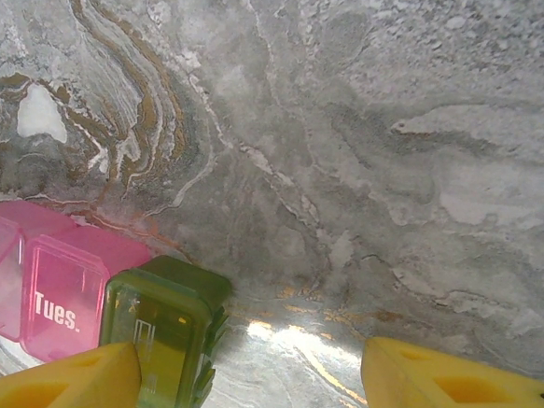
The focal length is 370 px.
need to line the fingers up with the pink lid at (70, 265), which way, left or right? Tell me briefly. That's left.
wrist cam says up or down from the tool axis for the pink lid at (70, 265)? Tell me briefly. Should be up.
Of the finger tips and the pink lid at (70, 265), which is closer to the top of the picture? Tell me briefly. The pink lid at (70, 265) is closer to the top edge than the finger tips.
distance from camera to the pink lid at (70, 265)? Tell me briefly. It's 9.8 centimetres away.
